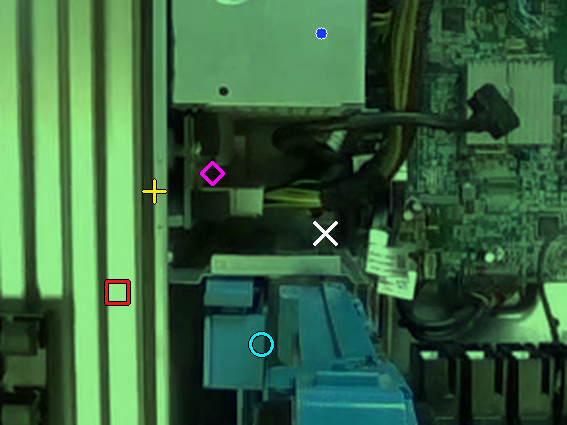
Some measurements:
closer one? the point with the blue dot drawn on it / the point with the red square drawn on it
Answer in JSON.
{"estimate": "point with the blue dot drawn on it"}
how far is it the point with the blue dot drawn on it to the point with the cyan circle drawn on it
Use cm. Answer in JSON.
{"estimate_cm": 10.8}
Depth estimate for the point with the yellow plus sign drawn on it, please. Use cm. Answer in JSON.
{"estimate_cm": 25.0}
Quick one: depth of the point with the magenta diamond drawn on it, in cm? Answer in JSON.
{"estimate_cm": 33.9}
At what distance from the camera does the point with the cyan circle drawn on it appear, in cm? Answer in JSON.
{"estimate_cm": 26.7}
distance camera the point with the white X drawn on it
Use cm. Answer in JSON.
{"estimate_cm": 34.9}
